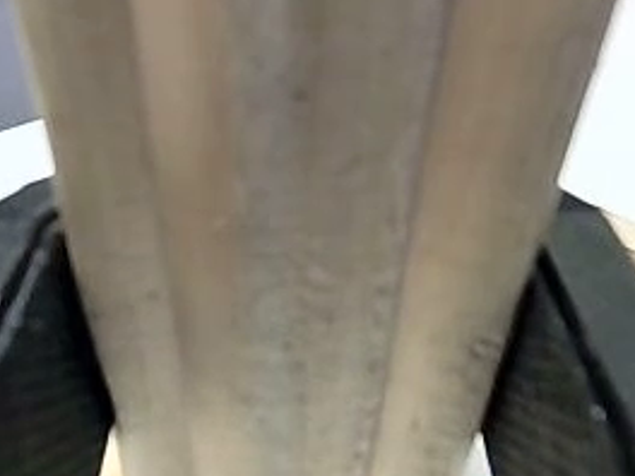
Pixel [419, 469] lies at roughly 8 centimetres from the camera.
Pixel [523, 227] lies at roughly 6 centimetres from the camera.
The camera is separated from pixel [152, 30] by 5 centimetres.
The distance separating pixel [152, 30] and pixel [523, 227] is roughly 3 centimetres.
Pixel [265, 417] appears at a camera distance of 7 centimetres.
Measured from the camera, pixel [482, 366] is 7 centimetres away.
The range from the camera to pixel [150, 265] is 6 centimetres.
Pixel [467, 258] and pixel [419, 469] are 3 centimetres apart.
